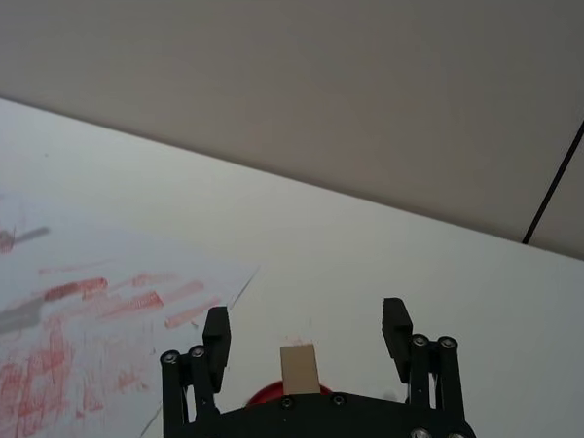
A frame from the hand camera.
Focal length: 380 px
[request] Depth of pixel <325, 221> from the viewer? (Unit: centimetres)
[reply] The camera is 37 cm from pixel <325, 221>.
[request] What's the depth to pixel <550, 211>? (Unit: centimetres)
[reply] The camera is 33 cm from pixel <550, 211>.
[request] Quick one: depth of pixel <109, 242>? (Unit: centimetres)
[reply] Depth: 33 cm.
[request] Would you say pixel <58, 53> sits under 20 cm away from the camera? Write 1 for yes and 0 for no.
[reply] 0
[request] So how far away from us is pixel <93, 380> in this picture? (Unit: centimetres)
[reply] Maybe 23 cm.
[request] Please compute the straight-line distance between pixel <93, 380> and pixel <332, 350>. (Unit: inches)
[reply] That's roughly 6 in.
